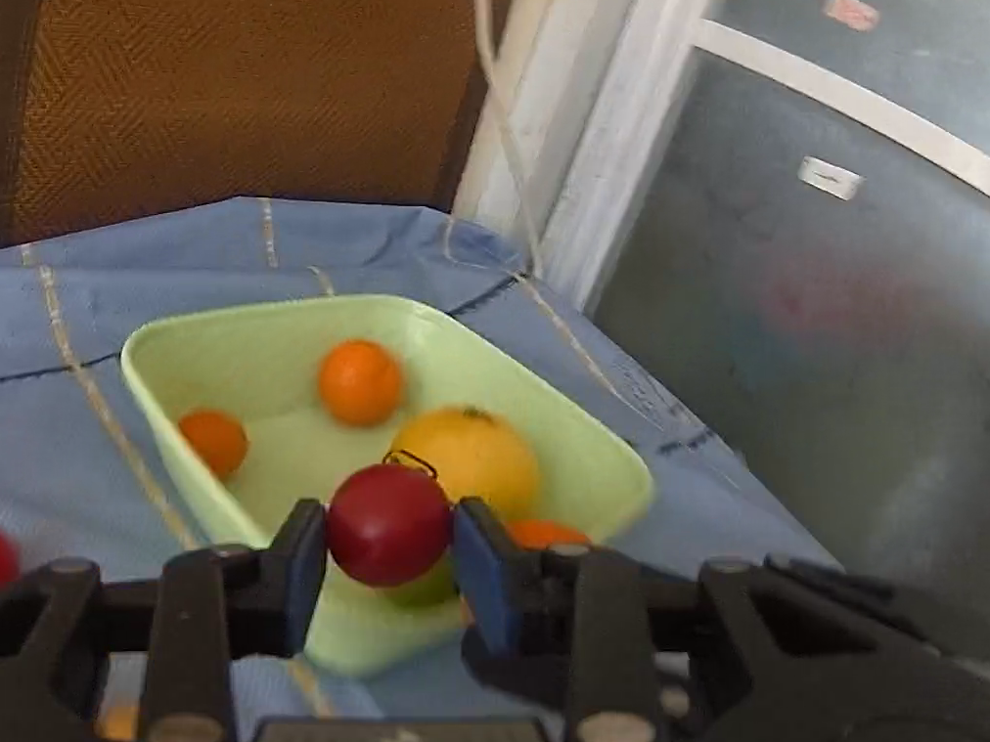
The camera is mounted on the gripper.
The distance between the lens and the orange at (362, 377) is 13 inches.
